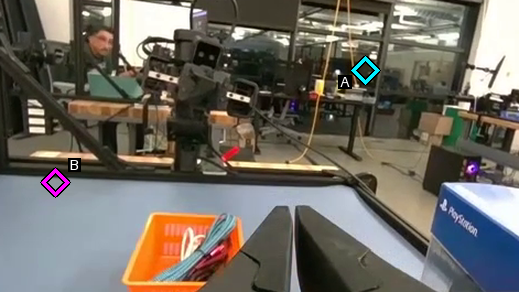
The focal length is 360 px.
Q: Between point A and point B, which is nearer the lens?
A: point B
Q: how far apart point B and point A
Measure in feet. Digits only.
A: 15.6
